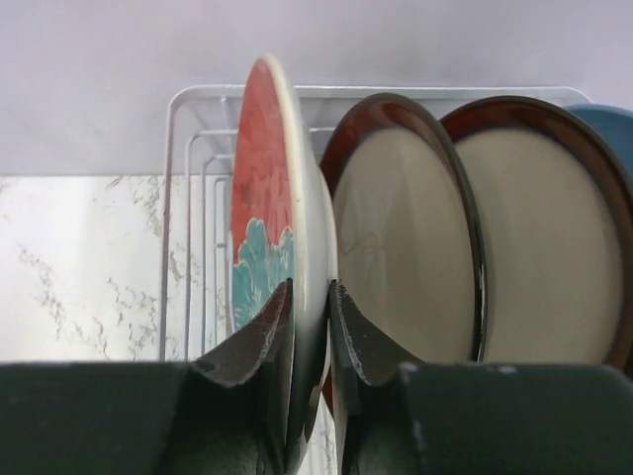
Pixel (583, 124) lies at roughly one hundred seventy-three millimetres from the camera.
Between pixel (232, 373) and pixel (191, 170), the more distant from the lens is pixel (191, 170).
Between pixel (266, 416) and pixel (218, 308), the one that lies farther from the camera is pixel (218, 308).
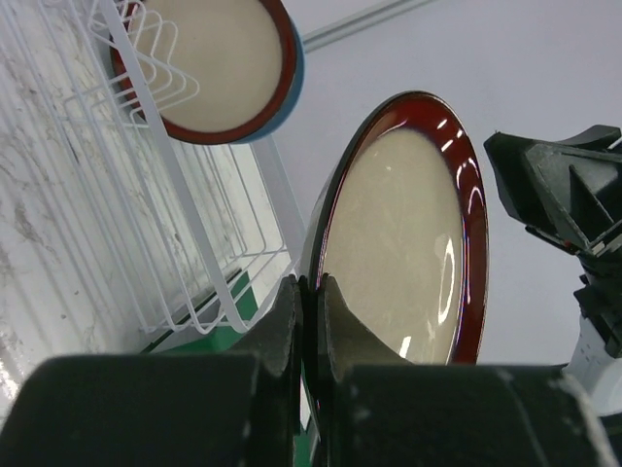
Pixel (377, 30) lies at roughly eight hundred fifteen millimetres from the camera.
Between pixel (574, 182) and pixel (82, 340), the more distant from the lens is pixel (82, 340).
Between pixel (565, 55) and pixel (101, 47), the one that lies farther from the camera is pixel (565, 55).
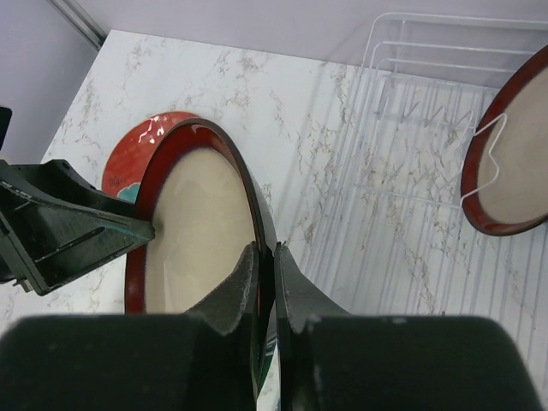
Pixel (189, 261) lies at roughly two hundred fifteen millimetres from the camera.
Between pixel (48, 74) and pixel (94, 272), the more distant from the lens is pixel (48, 74).
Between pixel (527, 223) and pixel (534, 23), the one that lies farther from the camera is pixel (534, 23).
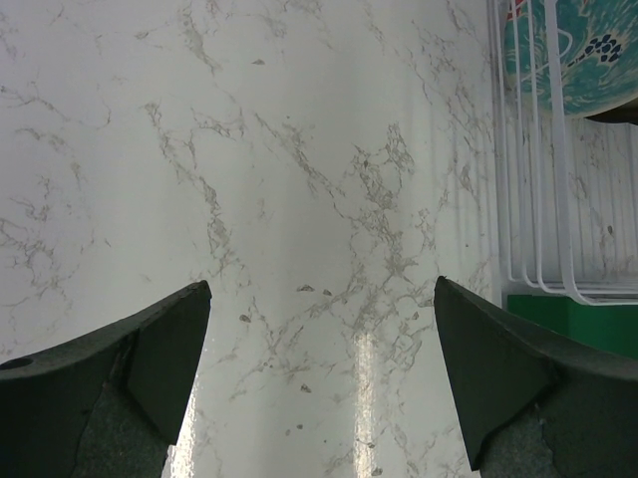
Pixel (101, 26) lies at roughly three hundred sixty millimetres from the camera.
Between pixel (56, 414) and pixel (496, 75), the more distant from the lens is pixel (496, 75).
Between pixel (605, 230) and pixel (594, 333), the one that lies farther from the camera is pixel (605, 230).
